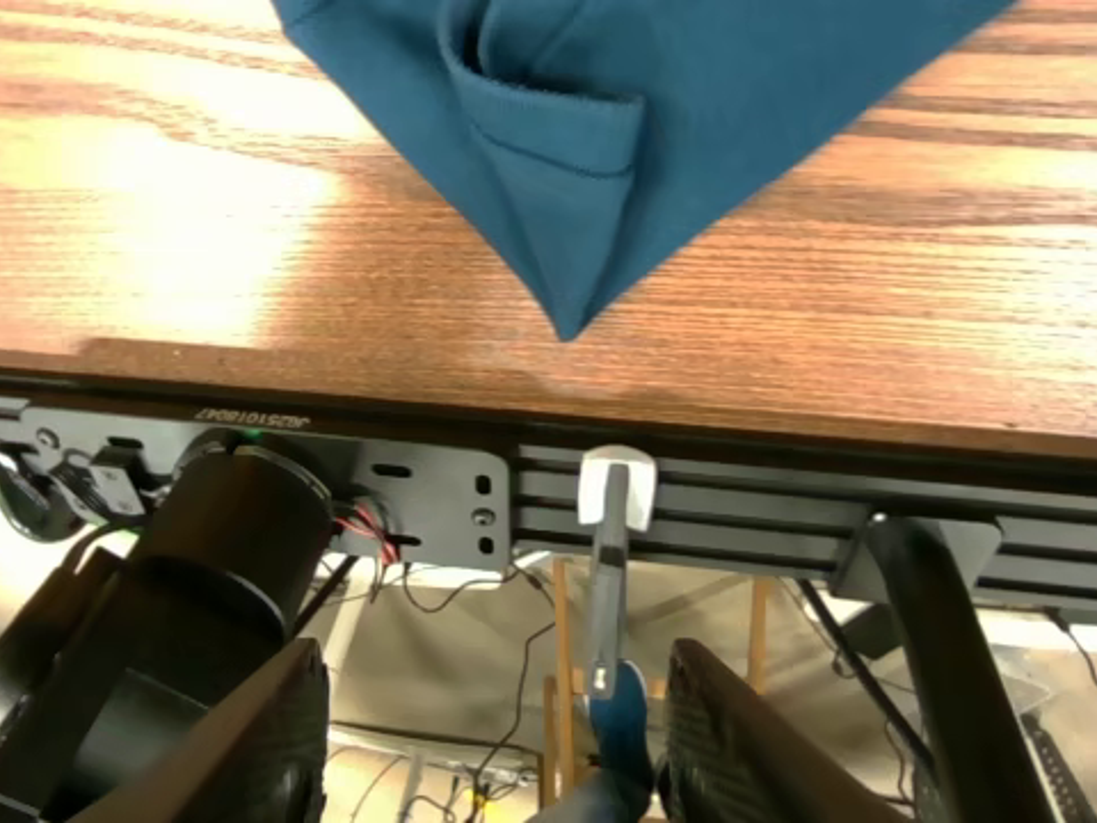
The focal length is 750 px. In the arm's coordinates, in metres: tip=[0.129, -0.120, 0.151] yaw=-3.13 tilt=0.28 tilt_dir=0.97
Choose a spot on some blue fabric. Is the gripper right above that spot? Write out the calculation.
Blue fabric: at (595, 117)
Going straight down, the gripper lands at: (585, 216)
Offset right in the image ≈ 0.000 m
Offset up in the image ≈ 0.029 m
Image right, in the arm's axes = (cos(yaw), sin(yaw)) = (cos(-3.13), sin(-3.13)) = (-1.000, -0.012)
Image up, in the arm's axes = (-sin(yaw), cos(yaw)) = (0.012, -1.000)
Move = offset right × image right + offset up × image up = 0.000 × (-1.000, -0.012) + 0.029 × (0.012, -1.000) = (0.000, -0.029) m
Target = tip + move = (0.129, -0.120) + (0.000, -0.029) = (0.129, -0.149) m
Length of the move = √(0.000² + (-0.029)²) = 0.029 m
Lined up (within 0.02 m)? 0.029 ≥ 0.02, so no
